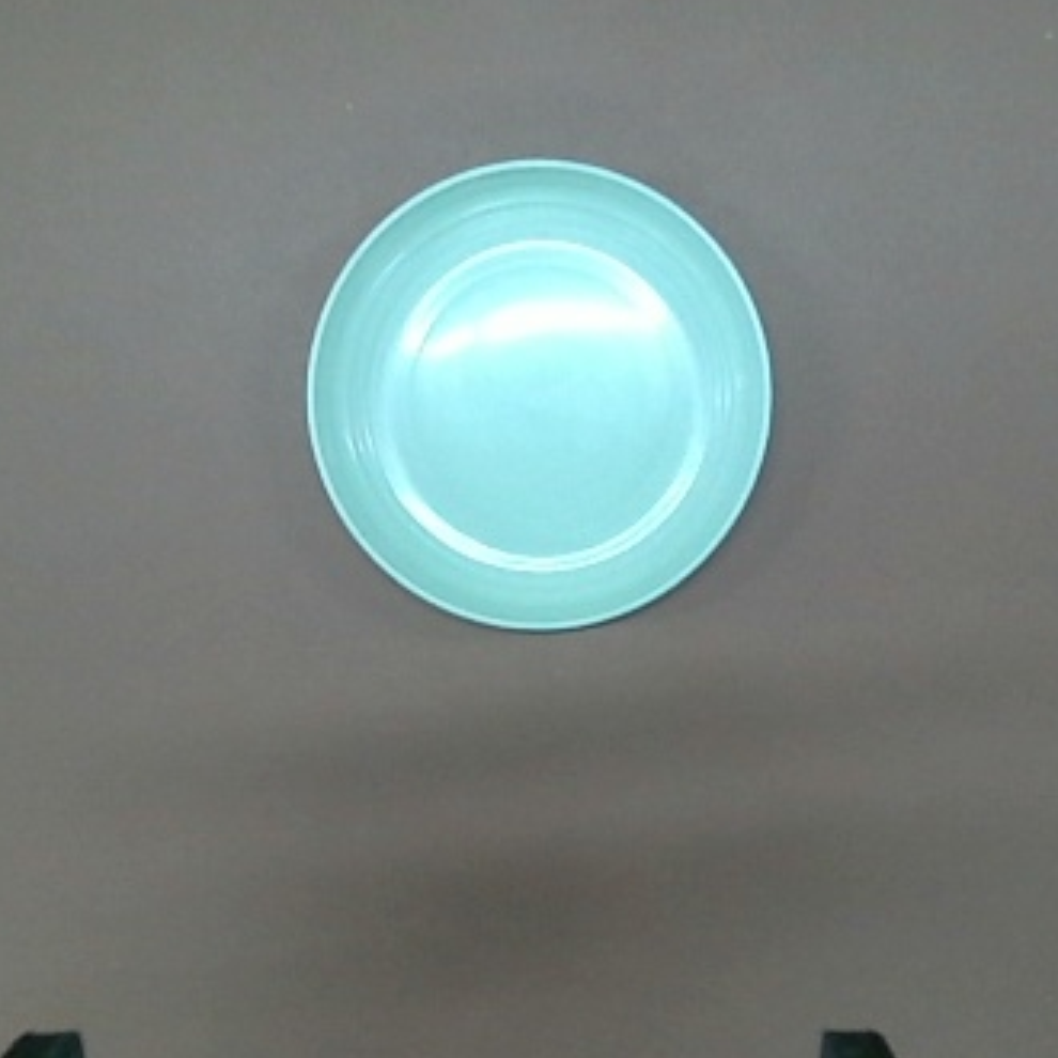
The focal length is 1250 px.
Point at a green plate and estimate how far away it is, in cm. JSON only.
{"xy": [537, 392], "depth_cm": 54.6}
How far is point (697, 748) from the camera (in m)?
0.570
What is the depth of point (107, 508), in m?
0.563
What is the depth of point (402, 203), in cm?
54.3
